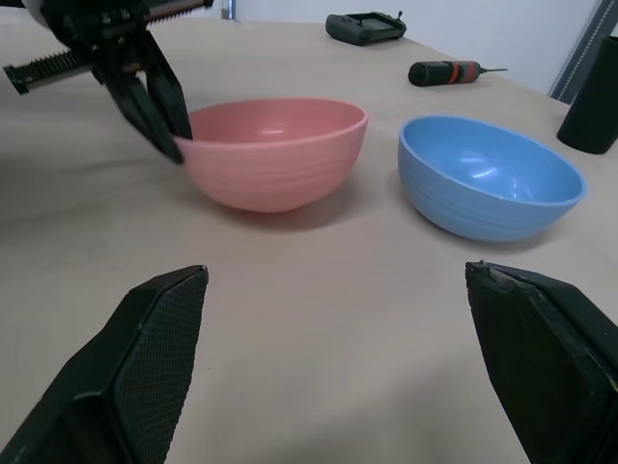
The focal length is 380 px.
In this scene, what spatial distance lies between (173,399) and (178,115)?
20.4 centimetres

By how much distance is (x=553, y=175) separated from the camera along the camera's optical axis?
29.1cm

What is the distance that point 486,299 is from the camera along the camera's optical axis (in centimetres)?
8.9

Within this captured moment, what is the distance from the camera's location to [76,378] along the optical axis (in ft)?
0.191

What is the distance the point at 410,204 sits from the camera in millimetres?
311

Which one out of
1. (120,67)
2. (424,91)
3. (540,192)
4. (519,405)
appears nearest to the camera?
(519,405)

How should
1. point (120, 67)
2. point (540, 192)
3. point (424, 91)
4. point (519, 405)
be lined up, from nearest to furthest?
point (519, 405)
point (120, 67)
point (540, 192)
point (424, 91)

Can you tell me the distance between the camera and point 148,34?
23.7 centimetres

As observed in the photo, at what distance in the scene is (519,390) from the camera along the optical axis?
75mm

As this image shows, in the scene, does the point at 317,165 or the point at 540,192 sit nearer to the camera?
the point at 317,165

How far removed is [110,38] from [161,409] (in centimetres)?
23.0

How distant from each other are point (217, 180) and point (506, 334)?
7.37 inches

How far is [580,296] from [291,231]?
0.202m

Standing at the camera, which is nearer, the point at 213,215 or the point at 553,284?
the point at 553,284

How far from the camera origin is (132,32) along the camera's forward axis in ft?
0.754

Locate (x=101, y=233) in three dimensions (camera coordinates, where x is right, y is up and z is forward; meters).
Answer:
(-0.128, -0.001, 0.239)

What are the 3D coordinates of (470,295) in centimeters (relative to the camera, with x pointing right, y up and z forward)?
(4.3, -1.7, 9.9)

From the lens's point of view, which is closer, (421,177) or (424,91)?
(421,177)

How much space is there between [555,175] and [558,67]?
0.849 metres

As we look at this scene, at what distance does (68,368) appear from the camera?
6.0cm

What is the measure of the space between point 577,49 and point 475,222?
946mm

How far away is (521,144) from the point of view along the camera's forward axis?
317 millimetres

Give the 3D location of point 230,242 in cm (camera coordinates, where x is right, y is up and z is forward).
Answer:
(-4.8, -0.7, 24.7)
